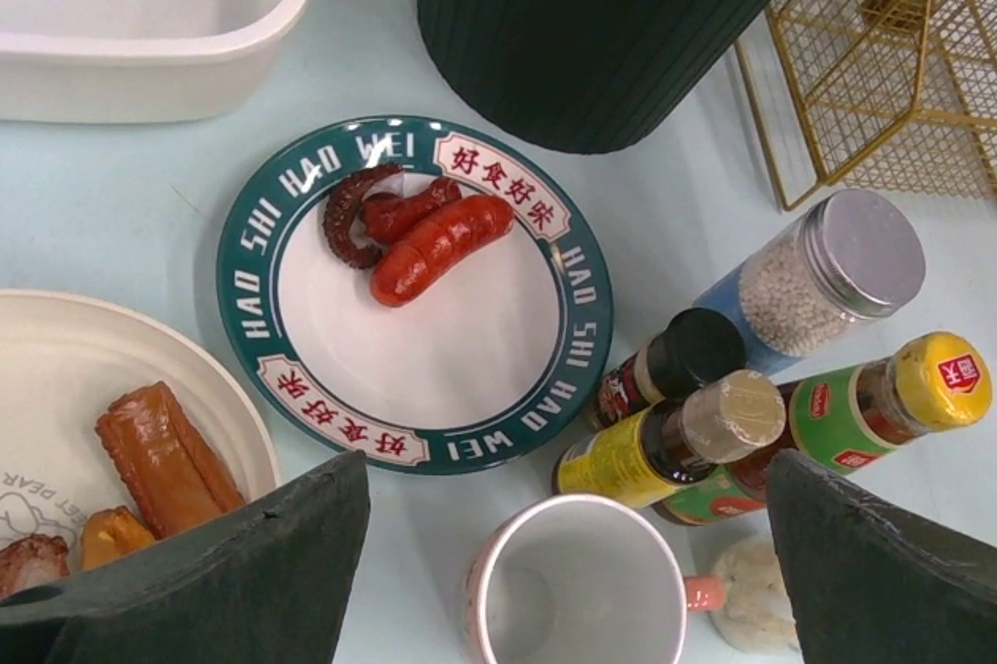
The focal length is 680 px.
<question>If the image is covered over from the bottom upward, is the silver-lidded jar located at (832, 276) hidden before the mug located at (580, 593)?</question>
<answer>No</answer>
<question>Scanning the picture left to right like English text, which would you reach first, the mug located at (580, 593) or the silver-lidded jar located at (832, 276)?</question>
<answer>The mug</answer>
<question>With the picture turned half a revolution, where would the gripper lie relative to the silver-lidded jar located at (832, 276), right or left?</question>
<answer>Right</answer>
<question>Ranked by vertical place in the image, with rank 1 nearest the top edge, which of the silver-lidded jar located at (832, 276) or the mug located at (580, 593) has the higher-numbered rank?</question>
<answer>The mug</answer>
